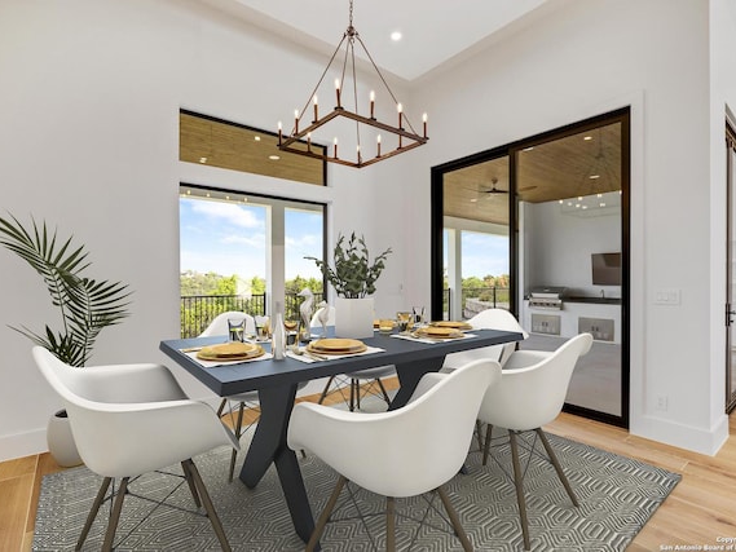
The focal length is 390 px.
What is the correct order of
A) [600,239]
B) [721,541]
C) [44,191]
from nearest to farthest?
[721,541], [44,191], [600,239]

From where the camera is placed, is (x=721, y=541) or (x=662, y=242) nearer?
(x=721, y=541)

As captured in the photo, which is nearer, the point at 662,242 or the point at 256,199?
the point at 662,242

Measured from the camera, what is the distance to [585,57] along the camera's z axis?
311 centimetres

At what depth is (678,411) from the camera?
2.64 meters

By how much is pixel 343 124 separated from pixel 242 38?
1.21 meters

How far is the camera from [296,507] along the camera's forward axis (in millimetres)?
1643

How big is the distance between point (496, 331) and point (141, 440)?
1.95 m

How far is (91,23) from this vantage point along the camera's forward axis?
2.69 m

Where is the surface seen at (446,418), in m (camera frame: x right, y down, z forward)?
(0.25, 0.45, 1.23)

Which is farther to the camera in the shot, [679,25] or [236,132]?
[236,132]

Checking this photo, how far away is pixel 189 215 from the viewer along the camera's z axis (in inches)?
128

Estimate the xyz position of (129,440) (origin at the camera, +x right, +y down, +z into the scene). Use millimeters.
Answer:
(-791, 545, 1272)

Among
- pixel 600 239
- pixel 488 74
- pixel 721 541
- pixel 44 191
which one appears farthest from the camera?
pixel 488 74

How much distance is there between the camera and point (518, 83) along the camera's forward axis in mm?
3551

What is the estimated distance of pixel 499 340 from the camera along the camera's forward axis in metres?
2.16

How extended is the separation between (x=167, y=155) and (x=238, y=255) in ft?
3.38

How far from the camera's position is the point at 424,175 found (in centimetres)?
450

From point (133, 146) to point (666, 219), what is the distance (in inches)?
150

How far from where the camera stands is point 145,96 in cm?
290

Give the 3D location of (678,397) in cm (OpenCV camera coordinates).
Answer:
(205, 80, 264)

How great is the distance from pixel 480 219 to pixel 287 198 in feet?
6.78

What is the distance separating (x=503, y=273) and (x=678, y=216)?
148 cm
